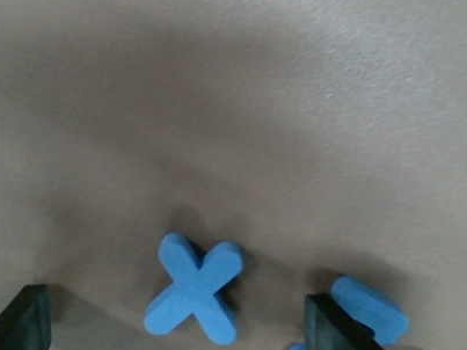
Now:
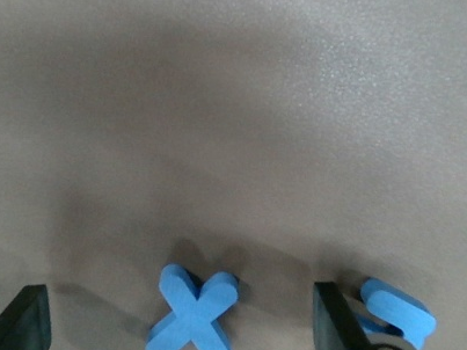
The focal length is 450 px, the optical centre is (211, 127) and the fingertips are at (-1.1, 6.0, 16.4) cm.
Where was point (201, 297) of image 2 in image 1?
[203, 268]
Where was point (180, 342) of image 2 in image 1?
[181, 315]
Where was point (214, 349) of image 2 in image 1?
[217, 322]
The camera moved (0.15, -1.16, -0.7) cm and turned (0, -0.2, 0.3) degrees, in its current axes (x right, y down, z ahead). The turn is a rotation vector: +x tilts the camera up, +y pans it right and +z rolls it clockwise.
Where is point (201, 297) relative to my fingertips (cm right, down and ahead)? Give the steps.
Match in image 1: (203, 268)
Lens distortion: small
With the camera's turn undone = (203, 268) rotated by (0, 0.2, -0.3) degrees = (205, 268)
Parallax in y = 268 - 297 = -29 px
Pixels from centre = 268 - 127 = 141 px
Depth = (focal length · move down - pixels from centre · move ahead) / parallax = (450 · (-1.16) - 141 · (-0.7)) / (-29) = (-522 - (-98.7)) / (-29) = -423.3 / (-29) = 14.6 cm
Right of the camera = (x - centre x) · depth / focal length = (201 - 211) · 14.6 / 450 = -0.3 cm
Down from the camera = (y - centre y) · depth / focal length = (297 - 127) · 14.6 / 450 = 5.5 cm
Offset = (right, down, depth) - fingertips = (-0.3, 5.5, 14.6) - (-1.1, 6.0, 16.4) = (0.8, -0.5, -1.8) cm
Would the fingertips close on that exact spot? yes
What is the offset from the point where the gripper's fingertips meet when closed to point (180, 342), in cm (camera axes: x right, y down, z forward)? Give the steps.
Match in image 1: (181, 315)
Lens distortion: small
With the camera's turn undone = (181, 315) rotated by (0, 0.2, -0.3) degrees = (184, 315)
Parallax in y = 315 - 342 = -27 px
Pixels from centre = 315 - 127 = 188 px
Depth = (focal length · move down - pixels from centre · move ahead) / parallax = (450 · (-1.16) - 188 · (-0.7)) / (-27) = (-522 - (-131.6)) / (-27) = -390.4 / (-27) = 14.5 cm
Right of the camera = (x - centre x) · depth / focal length = (180 - 211) · 14.5 / 450 = -1.0 cm
Down from the camera = (y - centre y) · depth / focal length = (342 - 127) · 14.5 / 450 = 6.9 cm
Offset = (right, down, depth) - fingertips = (-1.0, 6.9, 14.5) - (-1.1, 6.0, 16.4) = (0.1, 0.9, -1.9) cm
Would the fingertips close on that exact spot? yes
